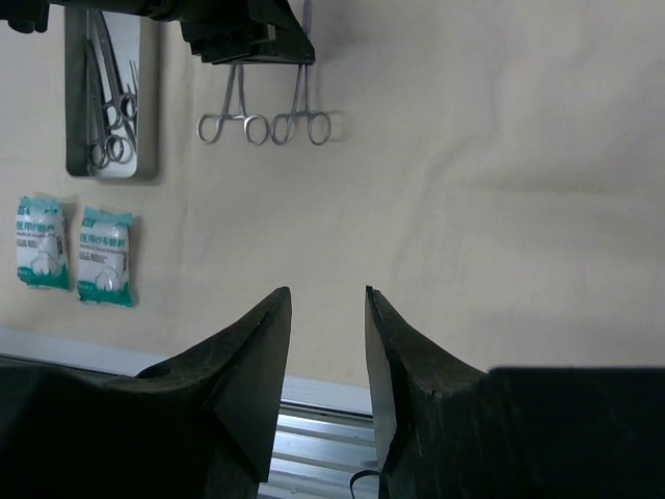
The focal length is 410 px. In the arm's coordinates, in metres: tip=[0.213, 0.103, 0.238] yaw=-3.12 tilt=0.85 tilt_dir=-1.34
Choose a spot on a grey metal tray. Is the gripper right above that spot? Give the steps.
Grey metal tray: pixel (135, 35)
Spot straight below the gripper: (396, 255)
Error right in the picture ≈ -0.267 m
Error up in the picture ≈ 0.222 m
Picture right, in the arm's axes = (cos(yaw), sin(yaw)) = (cos(-3.12), sin(-3.12)) = (-1.000, -0.022)
Picture up, in the arm's axes = (-sin(yaw), cos(yaw)) = (0.022, -1.000)
Move = error right · picture right + error up · picture up = -0.267 · (-1.000, -0.022) + 0.222 · (0.022, -1.000) = (0.272, -0.216) m
New position = tip + move = (0.213, 0.103) + (0.272, -0.216) = (0.485, -0.113) m
Length of the move = √(0.272² + (-0.216)²) = 0.347 m
Lined up (within 0.02 m)? 0.347 ≥ 0.02, so no
